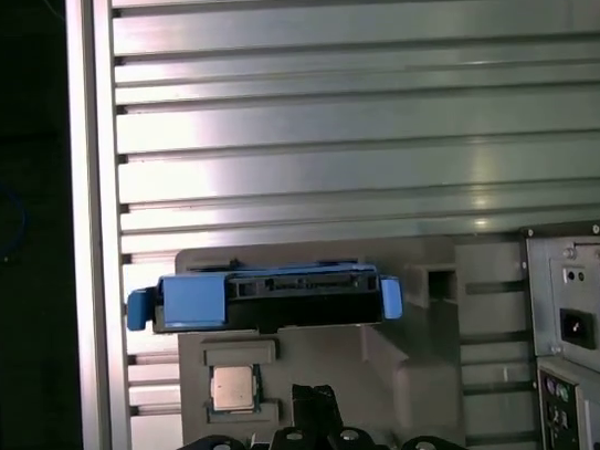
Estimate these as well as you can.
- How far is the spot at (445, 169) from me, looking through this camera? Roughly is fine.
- 35 cm
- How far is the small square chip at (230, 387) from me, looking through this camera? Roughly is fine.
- 32 cm
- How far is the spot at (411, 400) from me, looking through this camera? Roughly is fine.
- 20 cm
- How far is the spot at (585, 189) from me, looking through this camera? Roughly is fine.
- 36 cm
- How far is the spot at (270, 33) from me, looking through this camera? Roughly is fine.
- 35 cm
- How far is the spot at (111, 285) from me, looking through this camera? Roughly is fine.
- 34 cm
